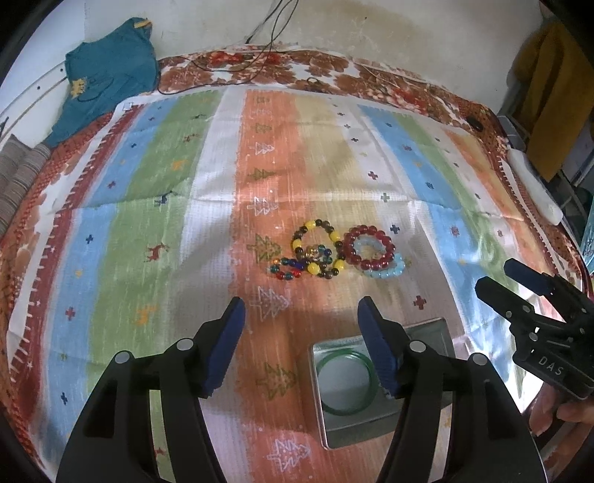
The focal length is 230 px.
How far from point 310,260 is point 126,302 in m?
0.227

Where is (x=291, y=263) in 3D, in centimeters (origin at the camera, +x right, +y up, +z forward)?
(-1.1, -2.2, 26.4)

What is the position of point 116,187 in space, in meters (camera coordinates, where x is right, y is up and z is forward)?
(-0.304, 0.095, 0.276)

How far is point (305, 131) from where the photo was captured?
41.4 cm

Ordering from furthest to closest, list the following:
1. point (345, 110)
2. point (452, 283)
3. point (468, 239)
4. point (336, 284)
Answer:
point (345, 110), point (468, 239), point (452, 283), point (336, 284)

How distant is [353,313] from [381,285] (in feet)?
0.179

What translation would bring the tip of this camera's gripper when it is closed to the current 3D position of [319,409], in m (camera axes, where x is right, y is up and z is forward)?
(0.014, -0.083, 0.002)

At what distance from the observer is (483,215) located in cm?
39.5

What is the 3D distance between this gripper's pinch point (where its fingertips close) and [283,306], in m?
0.110

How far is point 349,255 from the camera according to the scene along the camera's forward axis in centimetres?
27.8

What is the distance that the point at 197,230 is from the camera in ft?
0.859

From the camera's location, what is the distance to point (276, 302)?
0.236 meters

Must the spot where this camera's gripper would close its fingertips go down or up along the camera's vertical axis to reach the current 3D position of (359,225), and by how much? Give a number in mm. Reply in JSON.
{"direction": "up", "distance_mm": 62}

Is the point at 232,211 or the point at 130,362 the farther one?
the point at 232,211

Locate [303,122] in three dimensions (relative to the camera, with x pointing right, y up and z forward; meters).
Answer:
(0.005, 0.259, 0.433)

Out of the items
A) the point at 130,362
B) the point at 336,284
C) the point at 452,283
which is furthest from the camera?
the point at 452,283

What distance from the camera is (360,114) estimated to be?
1.668 feet

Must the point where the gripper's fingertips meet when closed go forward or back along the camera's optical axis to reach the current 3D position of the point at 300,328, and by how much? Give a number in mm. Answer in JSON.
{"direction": "forward", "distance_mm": 97}

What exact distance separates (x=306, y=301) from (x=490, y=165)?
815mm

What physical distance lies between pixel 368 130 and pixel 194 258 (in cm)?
45.3

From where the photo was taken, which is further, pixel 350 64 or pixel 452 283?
pixel 350 64

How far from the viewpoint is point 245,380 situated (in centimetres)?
18.3

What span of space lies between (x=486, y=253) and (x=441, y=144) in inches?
14.82

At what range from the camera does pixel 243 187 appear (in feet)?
1.025

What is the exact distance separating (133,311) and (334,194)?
30.8 centimetres

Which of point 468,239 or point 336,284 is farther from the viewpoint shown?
point 468,239

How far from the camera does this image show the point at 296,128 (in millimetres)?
416
